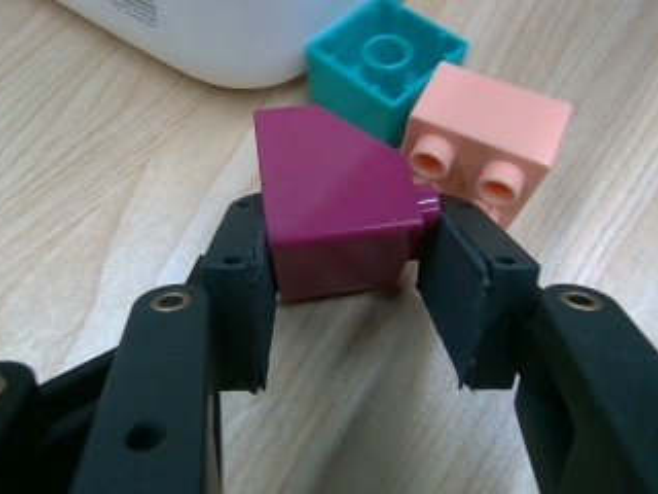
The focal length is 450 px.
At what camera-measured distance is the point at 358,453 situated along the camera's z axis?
9.7 centimetres

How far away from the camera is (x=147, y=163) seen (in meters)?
0.13

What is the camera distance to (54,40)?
157mm

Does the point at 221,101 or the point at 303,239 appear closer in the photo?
the point at 303,239

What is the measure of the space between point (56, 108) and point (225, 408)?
112mm

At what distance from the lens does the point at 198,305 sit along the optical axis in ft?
0.24

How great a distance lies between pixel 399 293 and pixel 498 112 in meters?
0.05

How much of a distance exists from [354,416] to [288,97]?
98 millimetres

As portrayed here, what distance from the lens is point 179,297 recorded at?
75 millimetres

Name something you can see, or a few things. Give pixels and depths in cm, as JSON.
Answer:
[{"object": "teal brick", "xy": [385, 56], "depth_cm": 12.6}, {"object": "pink brick", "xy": [488, 132], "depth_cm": 9.6}, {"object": "purple sloped brick", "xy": [340, 206], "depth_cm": 8.7}]

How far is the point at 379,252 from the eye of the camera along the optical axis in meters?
0.09

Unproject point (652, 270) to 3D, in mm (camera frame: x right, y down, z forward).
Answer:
(84, 6, 116)

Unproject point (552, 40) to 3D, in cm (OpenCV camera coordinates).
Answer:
(7.7, -7.1, 15.3)

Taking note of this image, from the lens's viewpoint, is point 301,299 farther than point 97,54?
No

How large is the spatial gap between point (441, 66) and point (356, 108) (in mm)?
23

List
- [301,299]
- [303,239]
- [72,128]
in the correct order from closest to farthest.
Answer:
[303,239] → [301,299] → [72,128]

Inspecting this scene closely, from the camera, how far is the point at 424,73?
0.13 meters

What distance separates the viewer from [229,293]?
3.01 inches
